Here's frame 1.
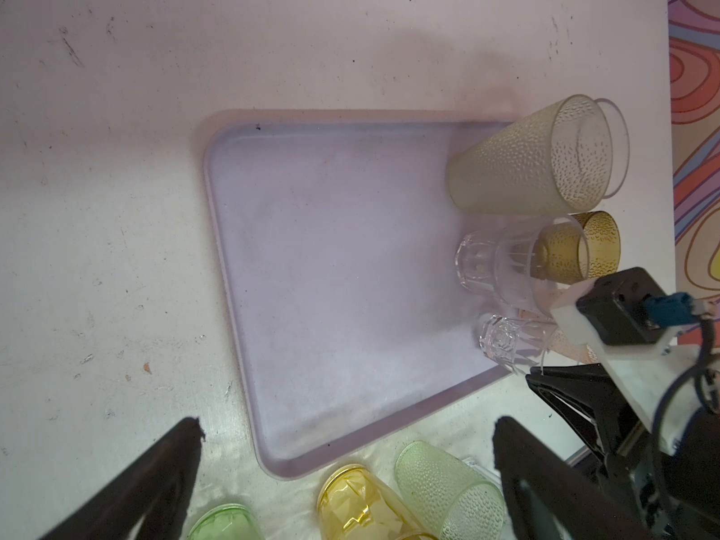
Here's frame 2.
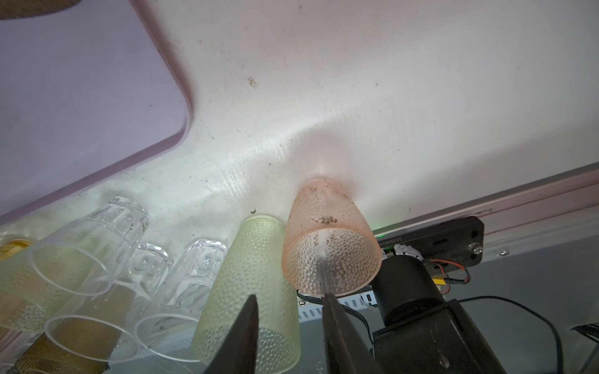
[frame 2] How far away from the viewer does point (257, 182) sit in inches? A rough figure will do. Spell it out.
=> Nine inches
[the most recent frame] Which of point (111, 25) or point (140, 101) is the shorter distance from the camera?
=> Point (111, 25)
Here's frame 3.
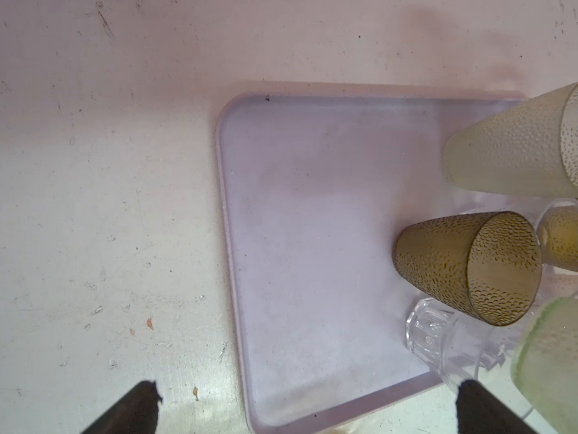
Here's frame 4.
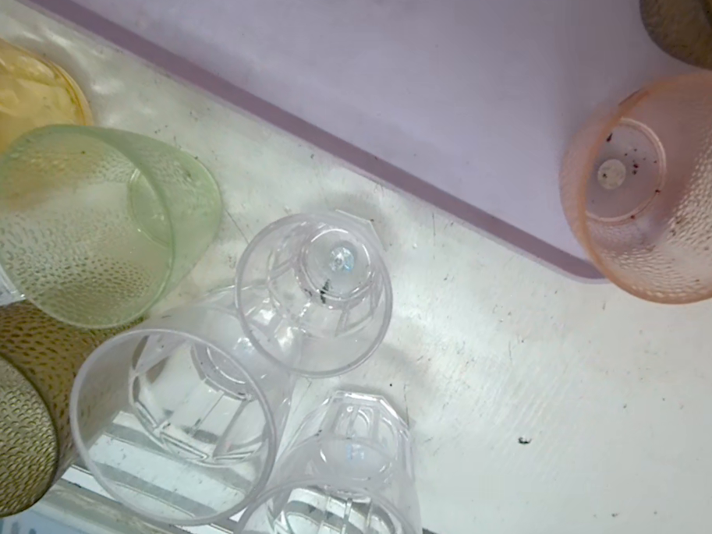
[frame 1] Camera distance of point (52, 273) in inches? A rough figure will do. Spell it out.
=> Seven inches
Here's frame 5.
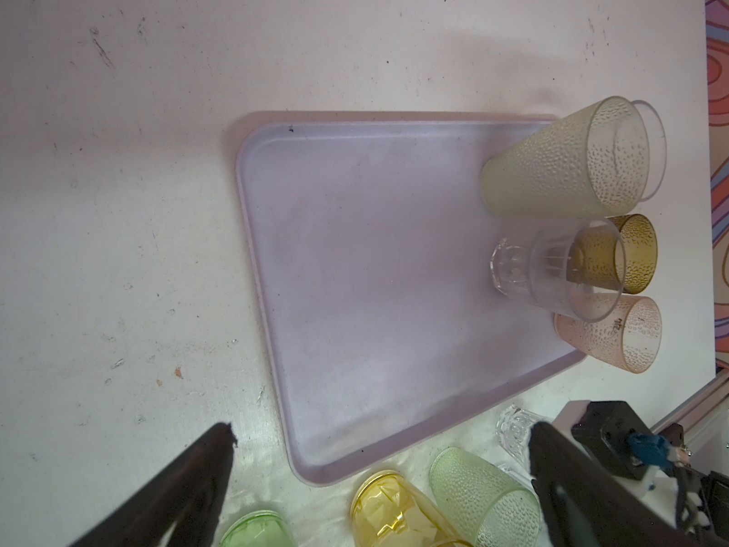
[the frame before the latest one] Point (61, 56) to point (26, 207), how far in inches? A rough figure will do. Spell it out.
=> Four inches
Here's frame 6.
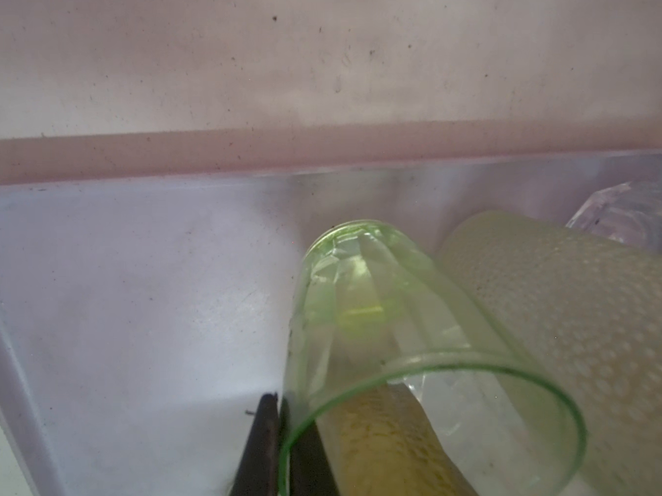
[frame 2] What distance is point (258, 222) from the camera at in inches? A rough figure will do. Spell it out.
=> Nine inches
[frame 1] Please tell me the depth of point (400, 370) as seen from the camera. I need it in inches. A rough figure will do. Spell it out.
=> Twelve inches
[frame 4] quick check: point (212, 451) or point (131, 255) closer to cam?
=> Point (131, 255)
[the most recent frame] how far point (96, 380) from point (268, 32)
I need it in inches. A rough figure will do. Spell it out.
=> Seven inches
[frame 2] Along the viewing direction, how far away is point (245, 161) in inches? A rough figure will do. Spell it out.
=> Eight inches
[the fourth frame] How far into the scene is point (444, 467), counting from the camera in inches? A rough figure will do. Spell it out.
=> Twelve inches
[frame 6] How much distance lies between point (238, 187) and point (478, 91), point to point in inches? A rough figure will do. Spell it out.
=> Five inches
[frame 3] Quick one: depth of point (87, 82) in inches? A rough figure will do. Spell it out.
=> Nine inches
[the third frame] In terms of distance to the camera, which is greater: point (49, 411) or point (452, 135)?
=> Point (452, 135)
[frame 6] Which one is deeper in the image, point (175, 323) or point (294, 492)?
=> Point (175, 323)
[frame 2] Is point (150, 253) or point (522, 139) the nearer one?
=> Point (522, 139)
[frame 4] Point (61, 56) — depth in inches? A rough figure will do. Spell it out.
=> Eleven inches
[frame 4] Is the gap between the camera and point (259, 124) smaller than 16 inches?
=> Yes
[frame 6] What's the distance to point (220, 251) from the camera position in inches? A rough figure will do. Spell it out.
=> Six inches
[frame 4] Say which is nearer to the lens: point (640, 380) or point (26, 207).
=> Point (26, 207)
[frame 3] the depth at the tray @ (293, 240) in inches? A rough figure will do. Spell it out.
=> Ten inches
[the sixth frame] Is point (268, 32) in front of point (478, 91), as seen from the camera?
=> Yes
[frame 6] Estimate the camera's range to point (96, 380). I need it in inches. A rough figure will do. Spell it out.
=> Six inches
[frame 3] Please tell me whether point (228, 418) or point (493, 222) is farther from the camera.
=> Point (228, 418)
